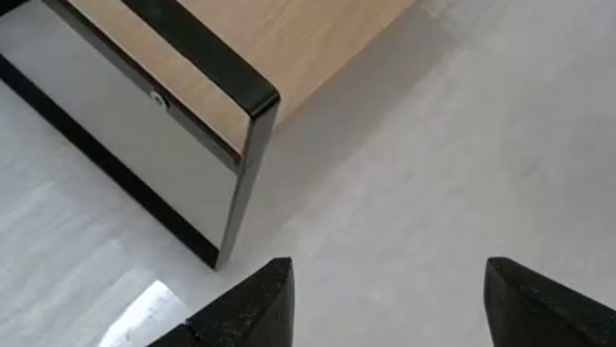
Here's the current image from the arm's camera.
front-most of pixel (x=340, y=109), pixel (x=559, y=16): pixel (x=340, y=109)
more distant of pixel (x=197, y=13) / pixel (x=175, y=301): pixel (x=175, y=301)
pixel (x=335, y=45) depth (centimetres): 19
